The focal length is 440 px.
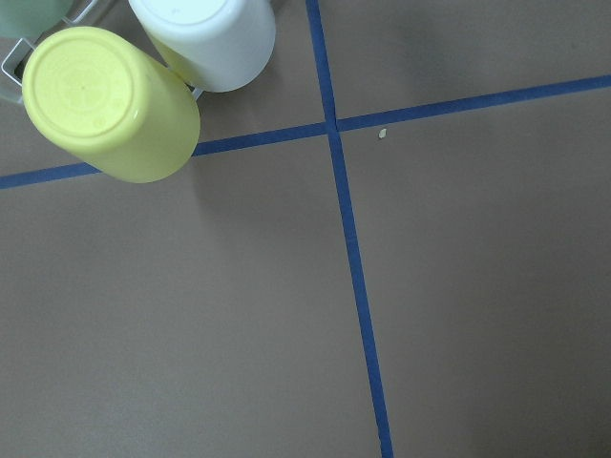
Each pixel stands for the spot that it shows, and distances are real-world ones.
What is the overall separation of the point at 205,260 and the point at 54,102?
186mm

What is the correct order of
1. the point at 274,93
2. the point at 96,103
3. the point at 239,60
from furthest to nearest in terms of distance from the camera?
the point at 274,93 → the point at 239,60 → the point at 96,103

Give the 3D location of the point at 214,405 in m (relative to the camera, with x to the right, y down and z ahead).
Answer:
(-0.076, 0.144, 0.367)

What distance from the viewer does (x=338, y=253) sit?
364mm

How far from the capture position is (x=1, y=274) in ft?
1.175

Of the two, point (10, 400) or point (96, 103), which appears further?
point (10, 400)

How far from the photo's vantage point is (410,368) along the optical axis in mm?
370

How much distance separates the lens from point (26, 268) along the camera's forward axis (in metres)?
0.358

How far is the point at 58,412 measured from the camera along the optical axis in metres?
0.365

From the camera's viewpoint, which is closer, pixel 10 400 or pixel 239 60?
pixel 239 60

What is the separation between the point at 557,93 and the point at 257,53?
0.257 m

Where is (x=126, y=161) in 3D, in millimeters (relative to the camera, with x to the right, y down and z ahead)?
(-93, -36, 231)

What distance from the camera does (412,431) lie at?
372 millimetres

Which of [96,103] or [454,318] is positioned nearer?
[96,103]

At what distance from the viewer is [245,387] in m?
0.367

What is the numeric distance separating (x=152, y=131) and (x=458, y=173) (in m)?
0.247

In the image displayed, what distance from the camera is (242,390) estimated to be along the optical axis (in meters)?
0.367

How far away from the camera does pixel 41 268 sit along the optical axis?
35.9 cm

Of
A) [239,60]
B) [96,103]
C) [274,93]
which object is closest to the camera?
[96,103]

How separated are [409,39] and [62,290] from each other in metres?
0.346

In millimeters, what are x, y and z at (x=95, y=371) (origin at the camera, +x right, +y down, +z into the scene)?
(-172, 115, 364)

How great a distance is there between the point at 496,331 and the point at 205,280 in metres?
0.245

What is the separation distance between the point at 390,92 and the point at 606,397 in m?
0.316
